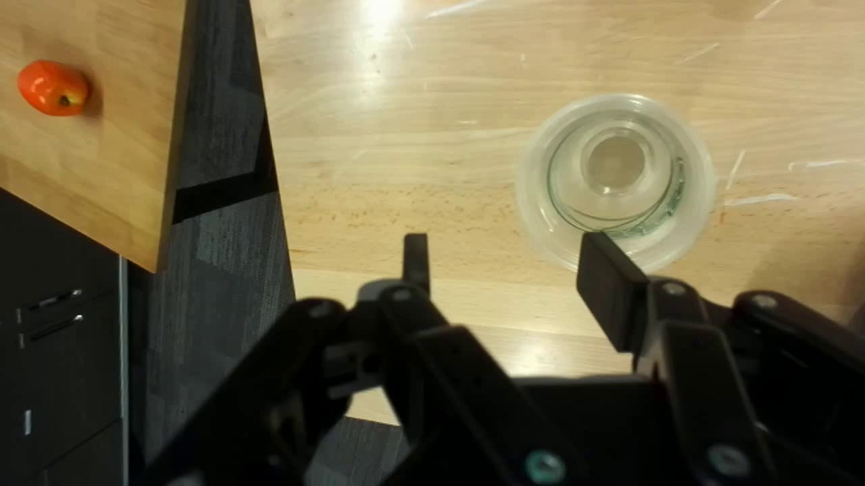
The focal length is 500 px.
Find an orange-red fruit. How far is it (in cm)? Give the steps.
Position in the image: (51, 88)
Opposite edges: (48, 115), (63, 63)
Size in the image = √((63 - 48)² + (115 - 63)²) = 54 px
True size ≈ 7.6 cm
Distance from the camera = focal length · true size / size in the image = 500 · 7.6 / 54 = 70.4 cm
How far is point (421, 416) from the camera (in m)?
0.103
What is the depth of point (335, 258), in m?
0.478
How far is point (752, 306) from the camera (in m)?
0.117
